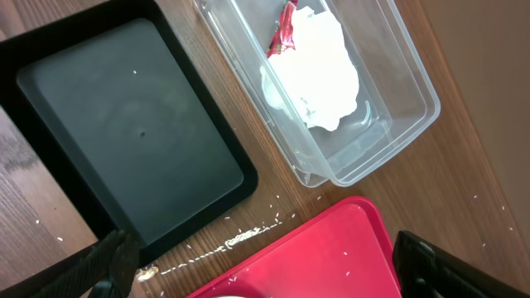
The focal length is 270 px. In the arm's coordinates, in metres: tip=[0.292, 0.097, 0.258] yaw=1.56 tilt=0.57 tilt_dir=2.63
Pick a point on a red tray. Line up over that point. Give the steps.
Red tray: pixel (328, 261)
Spot straight below the gripper: (202, 182)
Error right in the image ≈ 0.187 m
Error up in the image ≈ -0.121 m
Image right, in the arm's axes = (cos(yaw), sin(yaw)) = (cos(1.56), sin(1.56)) = (0.011, 1.000)
Image up, in the arm's axes = (-sin(yaw), cos(yaw)) = (-1.000, 0.011)
Move = error right * image right + error up * image up = 0.187 * (0.011, 1.000) + (-0.121) * (-1.000, 0.011) = (0.123, 0.186) m
Target = tip + move = (0.292, 0.097) + (0.123, 0.186) = (0.415, 0.283) m
Distance to move = sqrt(0.123^2 + 0.186^2) = 0.223 m
Already lined up (within 0.02 m)? 0.223 >= 0.02, so no
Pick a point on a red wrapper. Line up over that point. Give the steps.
Red wrapper: pixel (282, 42)
Spot straight below the gripper: (202, 182)
Error right in the image ≈ 0.099 m
Error up in the image ≈ 0.189 m
Image right, in the arm's axes = (cos(yaw), sin(yaw)) = (cos(1.56), sin(1.56)) = (0.011, 1.000)
Image up, in the arm's axes = (-sin(yaw), cos(yaw)) = (-1.000, 0.011)
Move = error right * image right + error up * image up = 0.099 * (0.011, 1.000) + 0.189 * (-1.000, 0.011) = (-0.188, 0.101) m
Target = tip + move = (0.292, 0.097) + (-0.188, 0.101) = (0.104, 0.198) m
Distance to move = sqrt((-0.188)^2 + 0.101^2) = 0.213 m
Already lined up (within 0.02 m)? 0.213 >= 0.02, so no
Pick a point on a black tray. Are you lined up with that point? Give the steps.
Black tray: pixel (108, 103)
Spot straight below the gripper: (202, 182)
Error right in the image ≈ -0.113 m
Error up in the image ≈ 0.097 m
Image right, in the arm's axes = (cos(yaw), sin(yaw)) = (cos(1.56), sin(1.56)) = (0.011, 1.000)
Image up, in the arm's axes = (-sin(yaw), cos(yaw)) = (-1.000, 0.011)
Move = error right * image right + error up * image up = -0.113 * (0.011, 1.000) + 0.097 * (-1.000, 0.011) = (-0.098, -0.112) m
Target = tip + move = (0.292, 0.097) + (-0.098, -0.112) = (0.194, -0.015) m
Distance to move = sqrt((-0.098)^2 + (-0.112)^2) = 0.149 m
Lined up (within 0.02 m)? 0.149 >= 0.02, so no
